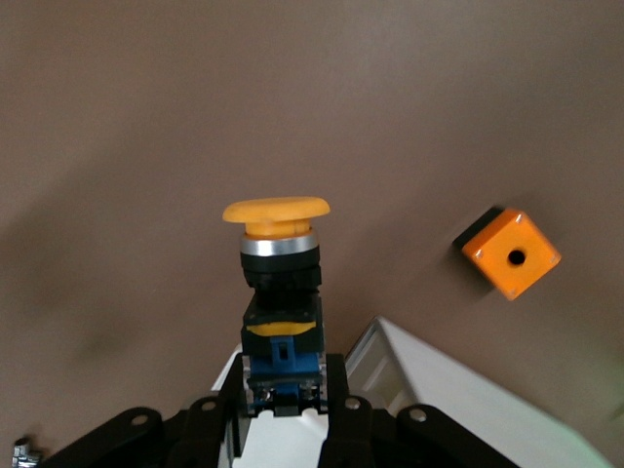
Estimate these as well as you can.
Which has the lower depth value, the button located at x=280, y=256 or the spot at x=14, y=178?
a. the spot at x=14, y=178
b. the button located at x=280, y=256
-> b. the button located at x=280, y=256
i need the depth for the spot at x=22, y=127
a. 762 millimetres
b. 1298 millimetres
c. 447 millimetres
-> c. 447 millimetres
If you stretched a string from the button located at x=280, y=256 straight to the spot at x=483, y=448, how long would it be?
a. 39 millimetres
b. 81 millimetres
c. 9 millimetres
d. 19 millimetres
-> b. 81 millimetres
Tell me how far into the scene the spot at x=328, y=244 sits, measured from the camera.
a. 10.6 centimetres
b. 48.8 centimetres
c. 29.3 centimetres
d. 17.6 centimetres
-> b. 48.8 centimetres
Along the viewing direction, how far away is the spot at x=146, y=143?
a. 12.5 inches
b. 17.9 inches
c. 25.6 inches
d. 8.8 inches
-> b. 17.9 inches
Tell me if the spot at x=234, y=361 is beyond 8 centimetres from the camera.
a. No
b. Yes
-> b. Yes
